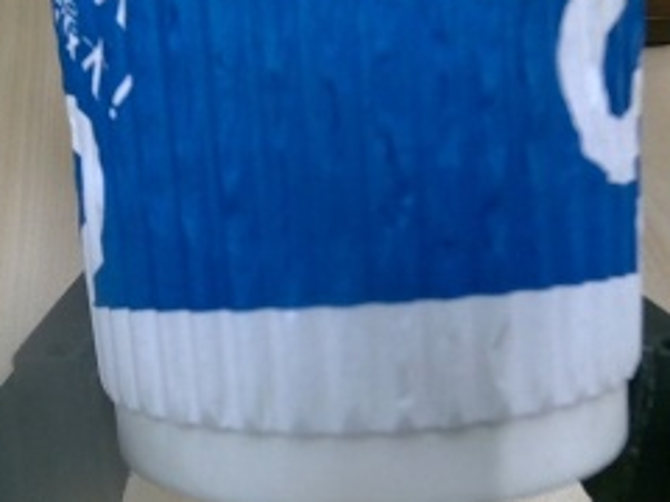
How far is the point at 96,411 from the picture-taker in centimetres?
7.2

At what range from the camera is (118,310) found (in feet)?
0.218

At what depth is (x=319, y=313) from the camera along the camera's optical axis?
59mm

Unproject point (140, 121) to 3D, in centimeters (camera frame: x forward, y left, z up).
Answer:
(6.0, 2.0, 1.3)

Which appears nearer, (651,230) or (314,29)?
(314,29)

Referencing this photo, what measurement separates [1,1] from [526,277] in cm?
27.9

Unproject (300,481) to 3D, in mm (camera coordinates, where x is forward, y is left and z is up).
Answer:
(60, 4, -23)

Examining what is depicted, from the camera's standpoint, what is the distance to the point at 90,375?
0.242 ft

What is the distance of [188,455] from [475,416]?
0.099 feet

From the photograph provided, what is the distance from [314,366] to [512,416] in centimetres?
2.1

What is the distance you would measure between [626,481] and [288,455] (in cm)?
4.5

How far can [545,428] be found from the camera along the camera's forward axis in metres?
0.064

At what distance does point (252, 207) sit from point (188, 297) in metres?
0.012

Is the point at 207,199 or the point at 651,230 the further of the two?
the point at 651,230

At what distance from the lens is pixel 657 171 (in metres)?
0.198

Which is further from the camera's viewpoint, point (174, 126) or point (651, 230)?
point (651, 230)

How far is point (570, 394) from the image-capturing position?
6.5 centimetres

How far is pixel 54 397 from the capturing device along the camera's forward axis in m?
0.071

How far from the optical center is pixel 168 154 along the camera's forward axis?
6.0 cm

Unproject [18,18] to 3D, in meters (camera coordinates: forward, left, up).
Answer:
(0.248, 0.136, 0.100)

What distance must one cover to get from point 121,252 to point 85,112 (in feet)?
0.052
